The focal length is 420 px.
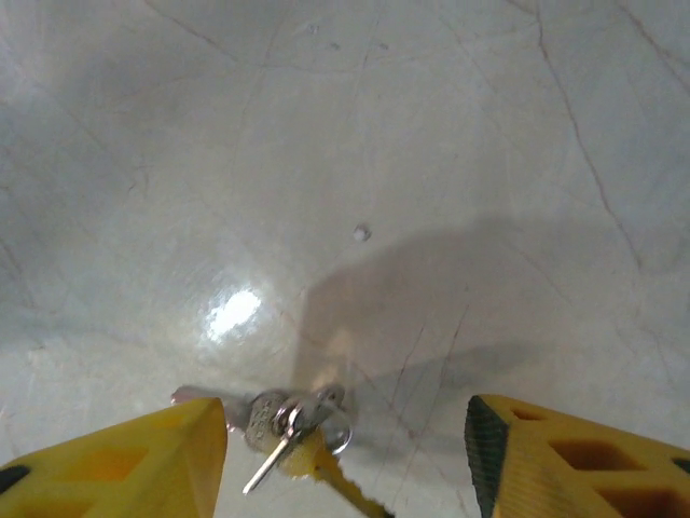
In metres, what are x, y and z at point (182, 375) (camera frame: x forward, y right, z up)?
(0.123, -0.046, -0.033)

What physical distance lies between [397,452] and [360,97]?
0.297ft

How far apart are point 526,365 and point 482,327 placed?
14 millimetres

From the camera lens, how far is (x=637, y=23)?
86mm

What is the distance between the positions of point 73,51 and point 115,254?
0.189 feet

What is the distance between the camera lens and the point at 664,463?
6.2 centimetres

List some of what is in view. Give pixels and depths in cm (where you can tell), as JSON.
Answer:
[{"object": "thin key", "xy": [264, 464], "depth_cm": 11.5}, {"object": "ring", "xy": [345, 440]}, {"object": "padlock", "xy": [263, 419], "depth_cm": 11.4}, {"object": "table", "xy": [355, 130], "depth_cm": 10.2}]

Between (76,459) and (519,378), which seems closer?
(76,459)

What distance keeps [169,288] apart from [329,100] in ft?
0.22

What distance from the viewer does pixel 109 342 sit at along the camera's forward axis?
0.13 m

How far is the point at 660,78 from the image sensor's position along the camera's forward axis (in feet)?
0.28

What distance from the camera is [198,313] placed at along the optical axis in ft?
0.39

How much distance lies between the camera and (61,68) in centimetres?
11.9

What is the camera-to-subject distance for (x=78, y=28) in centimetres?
11.6

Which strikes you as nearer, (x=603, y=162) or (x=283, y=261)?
(x=603, y=162)

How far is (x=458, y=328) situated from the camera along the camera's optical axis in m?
0.10

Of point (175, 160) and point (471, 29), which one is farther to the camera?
point (175, 160)

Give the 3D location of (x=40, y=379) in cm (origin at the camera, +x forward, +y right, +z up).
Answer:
(13.6, -9.7, -3.9)
